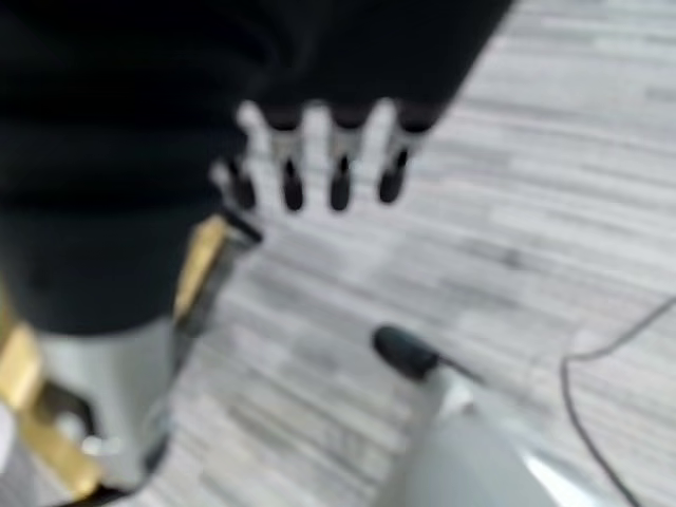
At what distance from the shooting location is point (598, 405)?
50.2 cm

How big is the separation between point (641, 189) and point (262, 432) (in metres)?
0.813

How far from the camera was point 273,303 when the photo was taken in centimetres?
72.2

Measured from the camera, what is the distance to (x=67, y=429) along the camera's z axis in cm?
11.9

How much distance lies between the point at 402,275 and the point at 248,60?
62.1cm

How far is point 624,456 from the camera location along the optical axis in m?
0.472

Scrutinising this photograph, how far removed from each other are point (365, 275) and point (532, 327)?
0.989 ft

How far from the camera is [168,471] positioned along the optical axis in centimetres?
67.7

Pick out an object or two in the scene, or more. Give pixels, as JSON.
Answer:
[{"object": "grey striped floor", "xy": [549, 211]}]

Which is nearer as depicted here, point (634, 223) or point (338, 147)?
point (338, 147)

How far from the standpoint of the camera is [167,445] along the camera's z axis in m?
0.152

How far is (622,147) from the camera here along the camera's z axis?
2.004 feet

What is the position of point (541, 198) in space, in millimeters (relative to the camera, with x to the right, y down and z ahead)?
(409, -135, 625)

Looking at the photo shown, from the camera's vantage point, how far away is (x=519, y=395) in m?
0.537

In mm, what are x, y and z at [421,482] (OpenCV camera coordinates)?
(51, 108, 171)

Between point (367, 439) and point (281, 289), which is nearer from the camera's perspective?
point (367, 439)

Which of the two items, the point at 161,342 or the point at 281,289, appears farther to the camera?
the point at 281,289

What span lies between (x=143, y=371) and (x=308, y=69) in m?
0.104
